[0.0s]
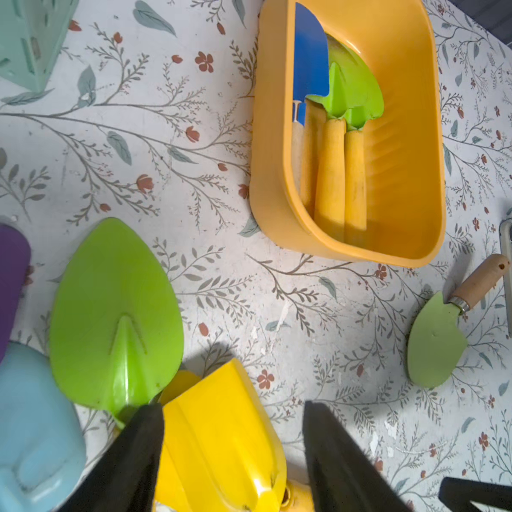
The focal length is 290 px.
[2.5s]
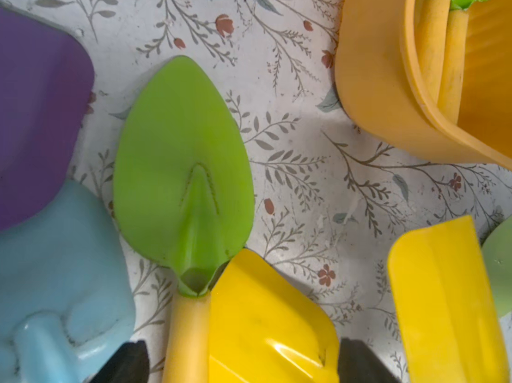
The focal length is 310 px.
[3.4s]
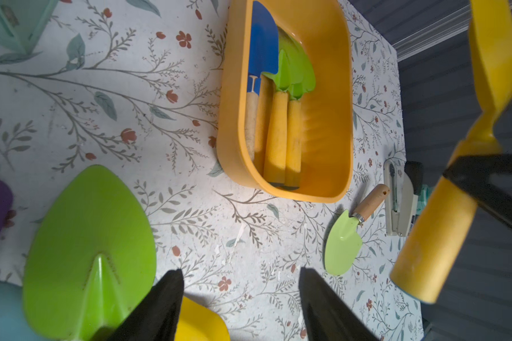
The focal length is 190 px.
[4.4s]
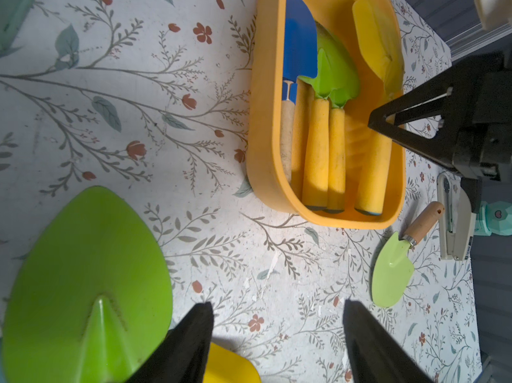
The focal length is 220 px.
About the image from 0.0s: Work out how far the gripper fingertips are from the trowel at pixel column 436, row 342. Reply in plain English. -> Distance from the fingertips to the trowel at pixel column 436, row 342: 303 millimetres.
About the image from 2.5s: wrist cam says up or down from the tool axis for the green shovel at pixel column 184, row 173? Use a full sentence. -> For pointing at the green shovel at pixel column 184, row 173, the required shift in the wrist image is up.
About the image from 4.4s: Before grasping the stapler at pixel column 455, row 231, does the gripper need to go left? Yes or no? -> no
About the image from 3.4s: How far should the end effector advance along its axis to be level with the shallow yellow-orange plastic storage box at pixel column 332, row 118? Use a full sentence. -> The along-axis distance from the fingertips to the shallow yellow-orange plastic storage box at pixel column 332, row 118 works out to 195 millimetres.
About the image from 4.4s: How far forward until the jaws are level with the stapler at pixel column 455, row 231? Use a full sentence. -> The remaining forward travel before the fingers are even with the stapler at pixel column 455, row 231 is 257 millimetres.
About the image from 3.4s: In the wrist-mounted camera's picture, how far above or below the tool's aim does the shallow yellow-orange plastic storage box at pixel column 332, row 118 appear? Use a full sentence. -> To line the gripper up with the shallow yellow-orange plastic storage box at pixel column 332, row 118 in its own frame, it must move 30 millimetres up.
